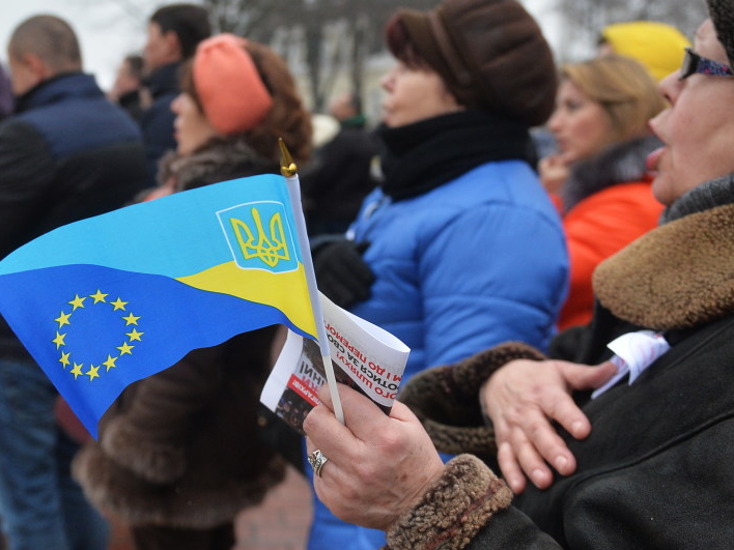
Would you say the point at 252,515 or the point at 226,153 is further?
the point at 252,515

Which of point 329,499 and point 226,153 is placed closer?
point 329,499

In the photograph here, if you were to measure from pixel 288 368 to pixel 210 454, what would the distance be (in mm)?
1743

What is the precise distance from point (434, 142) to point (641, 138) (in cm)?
95

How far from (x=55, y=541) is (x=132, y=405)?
0.90 metres

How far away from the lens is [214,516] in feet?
9.02

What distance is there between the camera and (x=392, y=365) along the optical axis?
43.2 inches

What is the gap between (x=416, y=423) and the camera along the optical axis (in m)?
1.17

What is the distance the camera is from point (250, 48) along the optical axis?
291 cm

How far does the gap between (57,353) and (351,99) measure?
7.15 metres

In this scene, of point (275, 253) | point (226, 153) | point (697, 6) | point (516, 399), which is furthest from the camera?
point (697, 6)

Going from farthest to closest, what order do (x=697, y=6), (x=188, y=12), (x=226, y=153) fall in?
(x=697, y=6)
(x=188, y=12)
(x=226, y=153)

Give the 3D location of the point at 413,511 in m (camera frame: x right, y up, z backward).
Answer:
(0.06, -0.30, -1.14)

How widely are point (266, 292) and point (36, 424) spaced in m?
2.47

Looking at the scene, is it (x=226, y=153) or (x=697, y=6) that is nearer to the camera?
(x=226, y=153)

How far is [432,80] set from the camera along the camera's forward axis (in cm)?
232

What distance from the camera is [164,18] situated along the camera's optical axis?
15.3 ft

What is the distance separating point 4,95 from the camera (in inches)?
152

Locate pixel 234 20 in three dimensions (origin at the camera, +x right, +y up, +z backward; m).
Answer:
(-2.86, 5.52, -18.66)

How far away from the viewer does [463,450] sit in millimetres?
1544

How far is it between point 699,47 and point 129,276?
0.96 meters

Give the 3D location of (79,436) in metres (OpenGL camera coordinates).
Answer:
(-1.12, -0.63, -3.43)

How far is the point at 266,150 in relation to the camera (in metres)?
2.87
